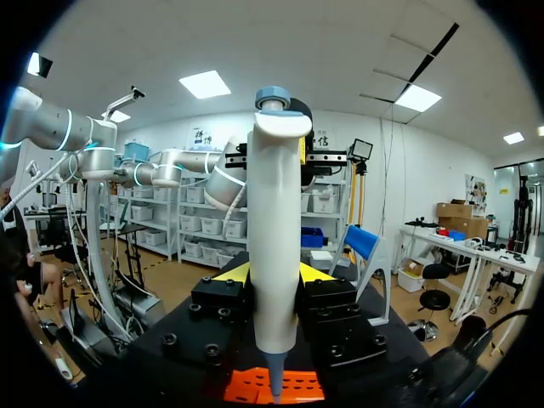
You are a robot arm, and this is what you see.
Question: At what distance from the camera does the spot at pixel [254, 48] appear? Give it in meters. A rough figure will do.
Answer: around 1.36 m

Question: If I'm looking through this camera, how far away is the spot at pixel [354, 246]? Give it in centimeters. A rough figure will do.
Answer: around 53 cm

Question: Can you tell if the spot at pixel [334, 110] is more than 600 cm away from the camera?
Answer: nope

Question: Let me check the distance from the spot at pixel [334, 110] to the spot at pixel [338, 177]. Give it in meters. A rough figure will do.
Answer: around 1.30 m

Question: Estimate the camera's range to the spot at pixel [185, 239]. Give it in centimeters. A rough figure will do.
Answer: around 272 cm

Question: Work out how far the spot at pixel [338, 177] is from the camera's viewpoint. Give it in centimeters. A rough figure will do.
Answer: around 215 cm

